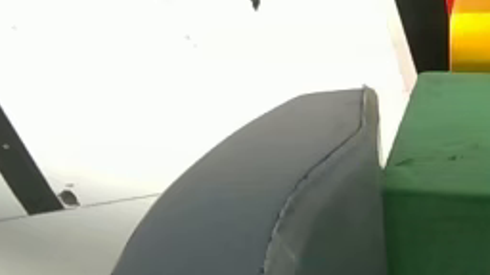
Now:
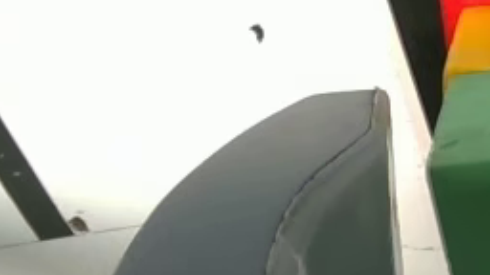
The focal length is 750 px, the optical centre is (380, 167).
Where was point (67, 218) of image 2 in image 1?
[57, 192]
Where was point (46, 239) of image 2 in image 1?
[35, 214]
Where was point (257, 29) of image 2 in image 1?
out of view
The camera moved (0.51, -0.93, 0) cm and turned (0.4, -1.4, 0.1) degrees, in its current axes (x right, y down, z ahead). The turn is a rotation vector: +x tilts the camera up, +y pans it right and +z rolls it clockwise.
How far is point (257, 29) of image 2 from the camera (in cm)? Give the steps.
In image 1: out of view, so can't triangulate
Depth ~ 25.9 cm
